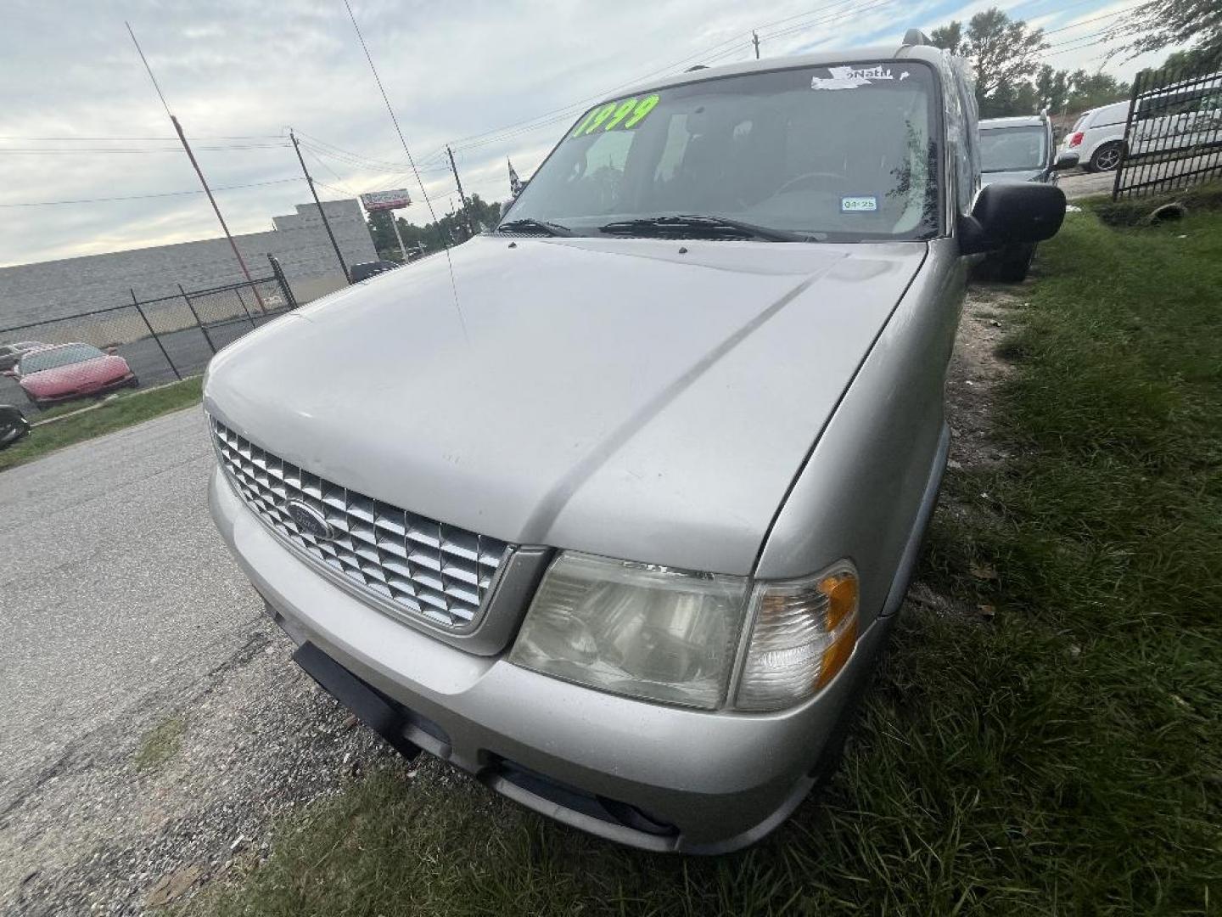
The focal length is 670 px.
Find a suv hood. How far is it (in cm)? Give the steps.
Pixel: (575, 388)
Opposite edges: (209, 407), (860, 363)
Span in the image = √((860 - 209)² + (407 - 363)²) = 652 px
Real span ≈ 136.4 cm
Depth = focal length · real span / span in the image = 670 · 136.4 / 652 = 140.2 cm
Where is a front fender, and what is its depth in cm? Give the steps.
Pixel: (877, 447)
Opposite edges: (818, 569), (957, 246)
Span in the image = √((957 - 818)² + (569 - 246)²) = 352 px
Real span ≈ 68.4 cm
Depth = focal length · real span / span in the image = 670 · 68.4 / 352 = 130.2 cm
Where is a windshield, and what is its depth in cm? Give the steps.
Pixel: (755, 157)
Opposite edges: (532, 178), (935, 142)
Span in the image = √((935 - 532)² + (178 - 142)²) = 405 px
Real span ≈ 138.5 cm
Depth = focal length · real span / span in the image = 670 · 138.5 / 405 = 229.1 cm
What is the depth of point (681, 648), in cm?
112.1
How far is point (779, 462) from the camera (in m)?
1.120
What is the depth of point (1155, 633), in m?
1.912
